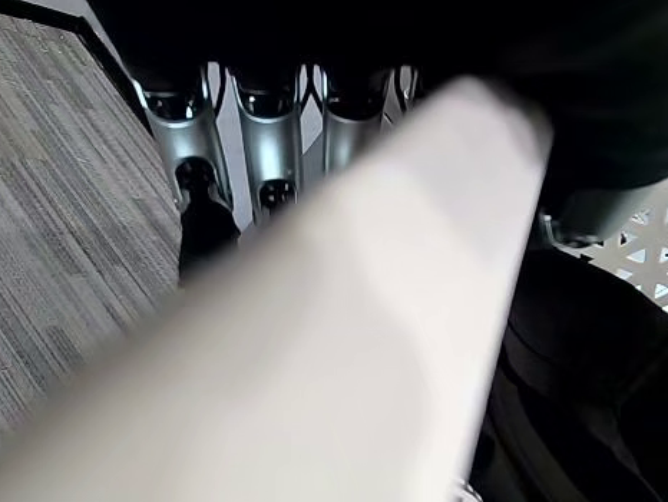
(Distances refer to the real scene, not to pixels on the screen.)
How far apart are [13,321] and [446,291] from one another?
2.906 ft

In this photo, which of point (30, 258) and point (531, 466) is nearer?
point (531, 466)

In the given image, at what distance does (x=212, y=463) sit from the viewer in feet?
0.13

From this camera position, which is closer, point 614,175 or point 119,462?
point 119,462

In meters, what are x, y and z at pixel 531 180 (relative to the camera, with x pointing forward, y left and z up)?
(0.062, -0.026, 0.009)

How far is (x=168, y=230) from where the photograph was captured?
1070mm

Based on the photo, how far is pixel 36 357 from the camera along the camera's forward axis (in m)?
0.73

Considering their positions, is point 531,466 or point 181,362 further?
point 531,466

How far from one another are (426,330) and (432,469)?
1.5 centimetres

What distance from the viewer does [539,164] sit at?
63 mm

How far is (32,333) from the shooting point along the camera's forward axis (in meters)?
0.75

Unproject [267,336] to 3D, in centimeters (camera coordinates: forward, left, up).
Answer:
(4.5, 0.7, -0.9)

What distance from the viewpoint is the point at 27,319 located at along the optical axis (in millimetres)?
758

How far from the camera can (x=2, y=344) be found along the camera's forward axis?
70.8 centimetres

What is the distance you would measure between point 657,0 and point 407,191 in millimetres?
27

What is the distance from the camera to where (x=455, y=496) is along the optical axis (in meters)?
0.06

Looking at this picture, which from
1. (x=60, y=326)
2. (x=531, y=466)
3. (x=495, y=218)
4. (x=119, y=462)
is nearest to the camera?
(x=119, y=462)

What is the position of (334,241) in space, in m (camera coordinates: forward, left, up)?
(0.049, 0.000, 0.001)

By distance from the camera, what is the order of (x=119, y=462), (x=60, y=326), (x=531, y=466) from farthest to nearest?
(x=60, y=326) > (x=531, y=466) > (x=119, y=462)

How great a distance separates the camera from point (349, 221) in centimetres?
5.0

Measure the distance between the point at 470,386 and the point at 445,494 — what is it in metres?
0.01
